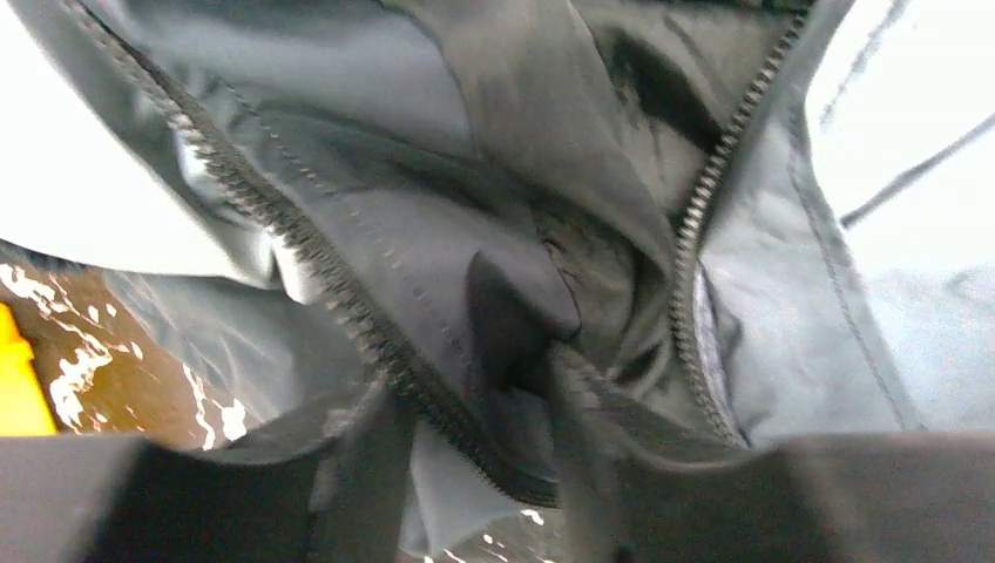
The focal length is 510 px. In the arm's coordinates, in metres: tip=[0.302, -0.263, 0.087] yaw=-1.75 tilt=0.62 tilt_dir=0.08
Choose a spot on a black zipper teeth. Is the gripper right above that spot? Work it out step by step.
Black zipper teeth: pixel (710, 181)
Spot straight below the gripper: (480, 347)
Gap right in the picture ≈ 0.064 m
Gap up in the picture ≈ 0.047 m
Picture right, in the arm's axes = (cos(yaw), sin(yaw)) = (cos(-1.75), sin(-1.75)) = (-0.178, -0.984)
Picture up, in the arm's axes = (-sin(yaw), cos(yaw)) = (0.984, -0.178)
Move = gap right × picture right + gap up × picture up = 0.064 × (-0.178, -0.984) + 0.047 × (0.984, -0.178) = (0.035, -0.071) m
Target = tip + move = (0.302, -0.263) + (0.035, -0.071) = (0.337, -0.334) m
Length of the move = √(0.035² + (-0.071)²) = 0.079 m
Lined up (within 0.02 m)? 0.079 ≥ 0.02, so no
